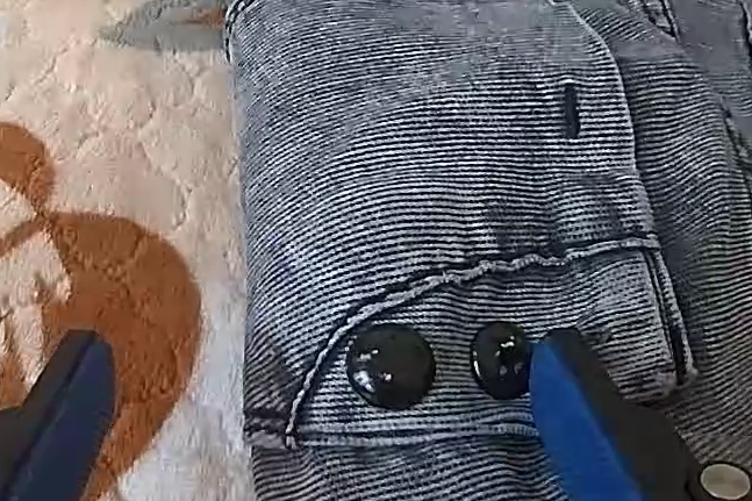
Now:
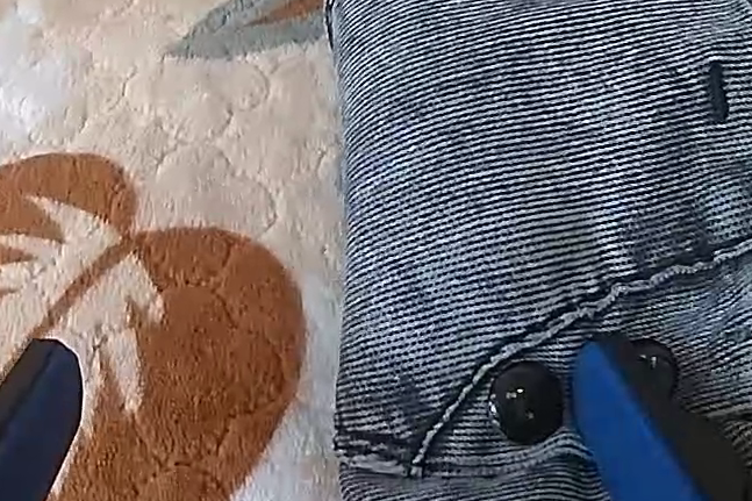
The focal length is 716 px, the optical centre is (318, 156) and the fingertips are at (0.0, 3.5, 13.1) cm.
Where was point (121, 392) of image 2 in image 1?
[22, 364]
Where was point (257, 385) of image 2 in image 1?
[151, 375]
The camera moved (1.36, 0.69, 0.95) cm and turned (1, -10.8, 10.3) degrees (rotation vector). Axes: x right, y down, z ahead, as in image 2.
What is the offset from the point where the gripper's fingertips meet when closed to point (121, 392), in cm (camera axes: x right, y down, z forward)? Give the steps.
In image 1: (22, 364)
Lens distortion: too large to triangulate
Estimated depth: about 13.9 cm
Right of the camera: about -4.1 cm
Down from the camera: about 4.9 cm
From the fingertips = (right, down, depth) - fingertips = (-4.1, 4.9, 13.9) - (0.0, 3.5, 13.1) = (-4.1, 1.4, 0.8) cm
Is that point where the fingertips would close? maybe
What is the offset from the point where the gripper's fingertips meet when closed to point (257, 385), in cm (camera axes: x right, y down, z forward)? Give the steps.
In image 1: (151, 375)
Lens distortion: small
Corrected for the turn = (151, 375) rotated by (-1, 10.8, -10.3) degrees = (330, 398)
Disparity in x = 330 - 257 = 73 px
Pixels from centre = 330 - 318 = 12 px
Depth = (focal length * move right - pixels from centre * move ahead) / disparity = (716 * 1.36 - 12 * 0.95) / 73 = (973.76 - 11.4) / 73 = 962.36 / 73 = 13.2 cm
Right of the camera: about -1.2 cm
Down from the camera: about 4.4 cm
From the fingertips = (right, down, depth) - fingertips = (-1.2, 4.4, 13.2) - (0.0, 3.5, 13.1) = (-1.2, 0.9, 0.1) cm
Is that point where the fingertips would close? yes
